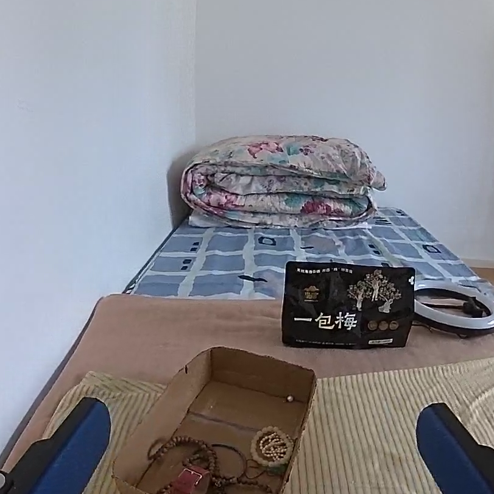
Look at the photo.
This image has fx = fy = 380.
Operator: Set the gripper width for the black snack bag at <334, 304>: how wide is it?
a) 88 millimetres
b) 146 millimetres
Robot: b
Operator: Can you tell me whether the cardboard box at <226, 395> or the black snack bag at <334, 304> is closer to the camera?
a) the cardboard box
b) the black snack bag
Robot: a
